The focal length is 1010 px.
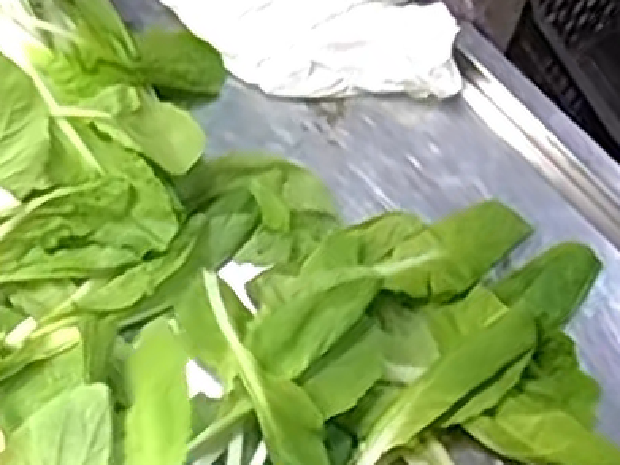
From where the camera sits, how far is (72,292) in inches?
23.30

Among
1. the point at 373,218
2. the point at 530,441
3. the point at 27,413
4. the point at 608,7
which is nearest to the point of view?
the point at 27,413

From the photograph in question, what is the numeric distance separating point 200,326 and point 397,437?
0.134 metres

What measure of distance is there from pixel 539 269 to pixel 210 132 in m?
0.229

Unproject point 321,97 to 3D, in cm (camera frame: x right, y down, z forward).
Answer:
(0.7, -9.0, 67.2)

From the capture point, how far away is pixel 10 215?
558 millimetres

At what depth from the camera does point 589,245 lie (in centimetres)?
64.4

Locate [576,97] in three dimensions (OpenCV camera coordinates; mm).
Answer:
(363, -184, 1390)

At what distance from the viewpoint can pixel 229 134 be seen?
0.658 meters

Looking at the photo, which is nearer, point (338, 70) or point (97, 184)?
point (97, 184)

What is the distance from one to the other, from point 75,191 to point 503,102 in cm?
28.9

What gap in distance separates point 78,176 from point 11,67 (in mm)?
73

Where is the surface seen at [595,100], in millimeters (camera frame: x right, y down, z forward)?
(374, -172, 1335)

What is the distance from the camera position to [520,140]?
67.8 centimetres

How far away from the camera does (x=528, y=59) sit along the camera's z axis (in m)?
1.450

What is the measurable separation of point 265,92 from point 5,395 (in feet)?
0.895

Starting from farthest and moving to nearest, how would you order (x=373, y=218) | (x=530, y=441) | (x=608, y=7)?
(x=608, y=7), (x=373, y=218), (x=530, y=441)

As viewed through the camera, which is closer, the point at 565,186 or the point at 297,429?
the point at 297,429

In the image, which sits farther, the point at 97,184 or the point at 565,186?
the point at 565,186

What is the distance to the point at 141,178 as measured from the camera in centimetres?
57.2

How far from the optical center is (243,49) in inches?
26.28

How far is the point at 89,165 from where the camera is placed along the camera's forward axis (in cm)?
57.8

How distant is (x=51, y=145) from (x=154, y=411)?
0.827 feet
